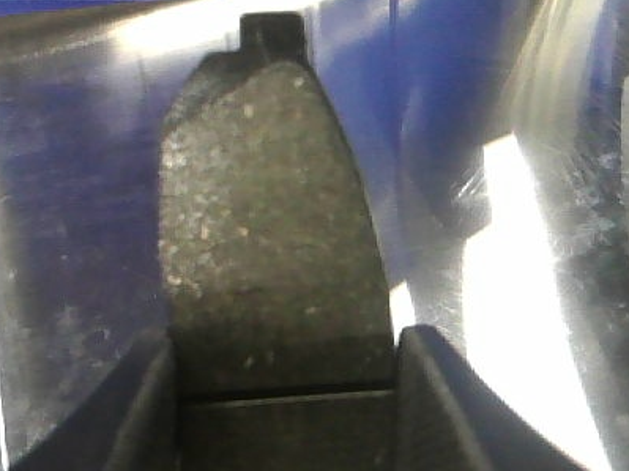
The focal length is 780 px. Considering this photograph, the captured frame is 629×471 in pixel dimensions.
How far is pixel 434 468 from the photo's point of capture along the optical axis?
0.325ft

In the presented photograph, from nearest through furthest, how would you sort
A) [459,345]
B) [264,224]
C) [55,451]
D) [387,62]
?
[55,451], [264,224], [459,345], [387,62]

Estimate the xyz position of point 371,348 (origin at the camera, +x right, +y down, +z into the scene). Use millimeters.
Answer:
(8, 16, 114)

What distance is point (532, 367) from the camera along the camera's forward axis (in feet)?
1.54

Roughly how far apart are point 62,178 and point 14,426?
0.17 metres

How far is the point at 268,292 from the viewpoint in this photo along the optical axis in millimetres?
110

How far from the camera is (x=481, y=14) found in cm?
66.5

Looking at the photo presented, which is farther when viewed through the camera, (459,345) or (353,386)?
(459,345)

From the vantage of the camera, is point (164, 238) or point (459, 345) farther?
point (459, 345)

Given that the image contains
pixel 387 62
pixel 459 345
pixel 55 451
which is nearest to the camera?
pixel 55 451

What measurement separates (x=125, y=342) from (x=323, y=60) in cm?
27.9

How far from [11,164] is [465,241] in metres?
0.30

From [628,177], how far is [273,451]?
517 millimetres

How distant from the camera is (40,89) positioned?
542mm

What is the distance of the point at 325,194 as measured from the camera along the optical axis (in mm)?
112

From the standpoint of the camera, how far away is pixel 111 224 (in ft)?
1.59

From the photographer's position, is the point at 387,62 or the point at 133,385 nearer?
the point at 133,385

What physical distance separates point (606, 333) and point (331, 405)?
0.42 m

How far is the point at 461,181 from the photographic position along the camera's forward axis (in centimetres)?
54.8

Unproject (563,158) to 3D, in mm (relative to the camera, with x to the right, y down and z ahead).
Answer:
(182, -57, 573)

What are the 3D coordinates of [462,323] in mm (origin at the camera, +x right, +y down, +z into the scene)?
(90, 53, 480)

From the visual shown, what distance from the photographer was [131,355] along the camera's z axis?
10.5 cm

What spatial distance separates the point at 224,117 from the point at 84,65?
0.49 meters
